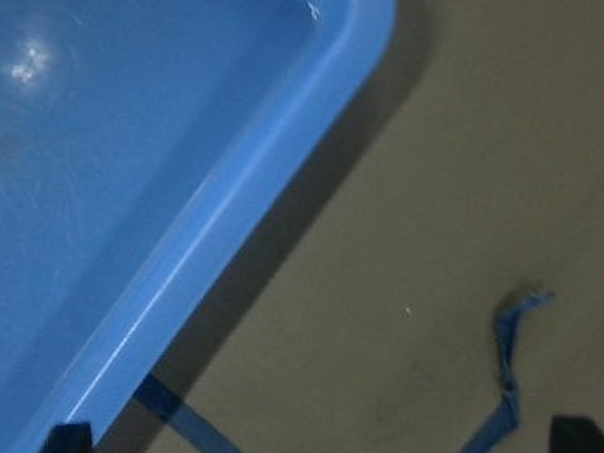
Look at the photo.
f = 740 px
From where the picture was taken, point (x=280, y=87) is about 10.2 in away.
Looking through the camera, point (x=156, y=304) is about 9.4 in away.
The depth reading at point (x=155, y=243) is 10.5 in.
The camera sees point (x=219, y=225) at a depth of 9.3 in.
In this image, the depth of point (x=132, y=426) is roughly 10.6 in.
